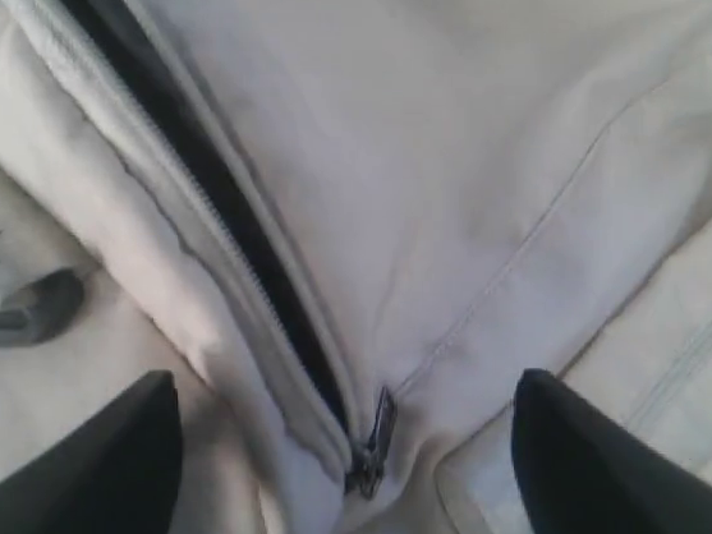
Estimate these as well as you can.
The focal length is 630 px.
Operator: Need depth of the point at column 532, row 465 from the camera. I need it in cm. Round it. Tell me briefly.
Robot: It's about 11cm away.
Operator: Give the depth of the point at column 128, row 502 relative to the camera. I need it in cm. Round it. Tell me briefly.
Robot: The depth is 9cm.
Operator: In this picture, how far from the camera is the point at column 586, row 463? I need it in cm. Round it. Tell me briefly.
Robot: The depth is 9cm.
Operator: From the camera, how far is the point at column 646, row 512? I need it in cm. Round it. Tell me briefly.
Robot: Somewhere near 7cm.
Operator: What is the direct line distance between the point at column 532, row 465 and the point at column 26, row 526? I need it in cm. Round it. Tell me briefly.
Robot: It comes to 8cm.
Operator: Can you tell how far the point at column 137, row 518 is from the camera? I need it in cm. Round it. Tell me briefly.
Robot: Roughly 10cm from the viewpoint.
